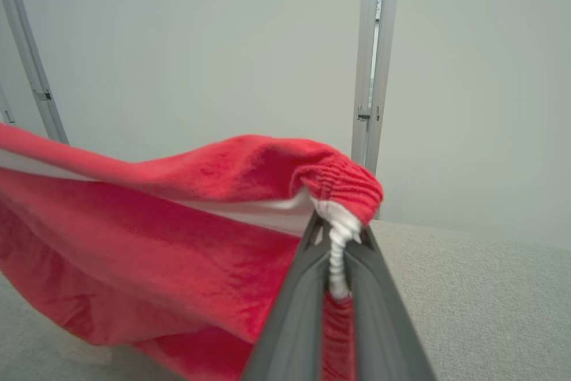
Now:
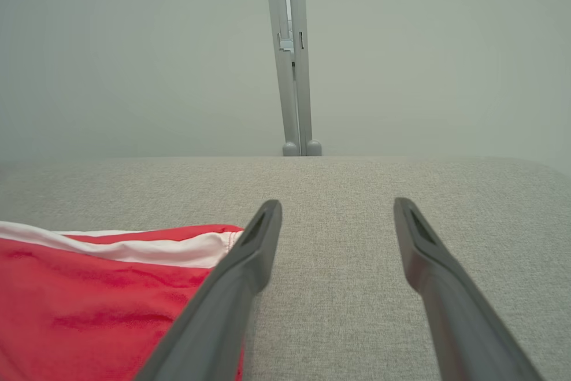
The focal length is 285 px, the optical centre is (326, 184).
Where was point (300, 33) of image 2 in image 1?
[377, 107]
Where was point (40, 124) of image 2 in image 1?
[149, 152]
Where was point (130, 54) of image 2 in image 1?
[234, 108]
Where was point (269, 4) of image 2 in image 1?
[355, 82]
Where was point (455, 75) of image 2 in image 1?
[520, 158]
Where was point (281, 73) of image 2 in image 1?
[354, 138]
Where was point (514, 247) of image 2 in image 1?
[568, 348]
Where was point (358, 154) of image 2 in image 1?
[414, 217]
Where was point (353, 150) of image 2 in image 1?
[410, 212]
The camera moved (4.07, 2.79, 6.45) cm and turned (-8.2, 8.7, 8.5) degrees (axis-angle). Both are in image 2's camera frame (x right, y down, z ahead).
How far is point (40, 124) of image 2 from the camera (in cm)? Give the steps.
In image 1: (149, 152)
Lens distortion: too large to triangulate
Depth ≈ 68.7 cm
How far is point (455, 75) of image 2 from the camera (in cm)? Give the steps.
In image 1: (520, 158)
Lens distortion: small
Without the rotation = (520, 158) rotated by (8.2, -8.7, -8.5) degrees = (458, 96)
Disparity in y = 96 − 75 = 21 px
Pixels from centre = 96 − 184 = -88 px
Depth = (focal length × move down − pixels from centre × move ahead) ÷ disparity = (285 × 2.79 − (-88) × 6.45) ÷ 21 = (795.15 − (-567.6)) ÷ 21 = 1362.75 ÷ 21 = 64.9 cm
